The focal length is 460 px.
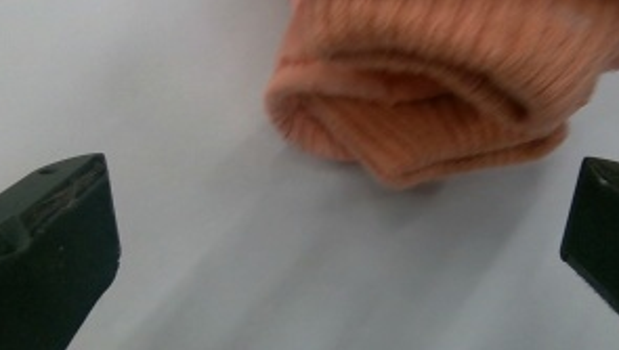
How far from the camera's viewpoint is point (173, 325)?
0.425 feet

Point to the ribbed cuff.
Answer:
(452, 57)

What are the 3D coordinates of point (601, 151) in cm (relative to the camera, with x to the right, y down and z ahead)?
(10.5, -0.8, 16.3)

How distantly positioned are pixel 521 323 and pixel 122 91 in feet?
0.49

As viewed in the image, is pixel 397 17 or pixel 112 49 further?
pixel 112 49

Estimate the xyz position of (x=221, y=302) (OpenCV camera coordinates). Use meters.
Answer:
(-0.026, 0.038, 0.133)

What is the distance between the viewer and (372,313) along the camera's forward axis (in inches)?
5.33

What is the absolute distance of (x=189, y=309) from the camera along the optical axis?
132 mm

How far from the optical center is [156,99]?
0.518 ft

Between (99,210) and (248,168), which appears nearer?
(99,210)

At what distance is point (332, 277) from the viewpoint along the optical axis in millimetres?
138

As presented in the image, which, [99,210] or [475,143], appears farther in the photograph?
[475,143]

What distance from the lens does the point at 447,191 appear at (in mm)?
153

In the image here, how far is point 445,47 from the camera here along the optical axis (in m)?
0.09

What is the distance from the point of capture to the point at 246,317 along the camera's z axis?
0.13 meters

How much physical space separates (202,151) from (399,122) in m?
0.07

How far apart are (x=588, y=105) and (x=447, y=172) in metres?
0.08

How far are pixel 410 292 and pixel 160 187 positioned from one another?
0.09m
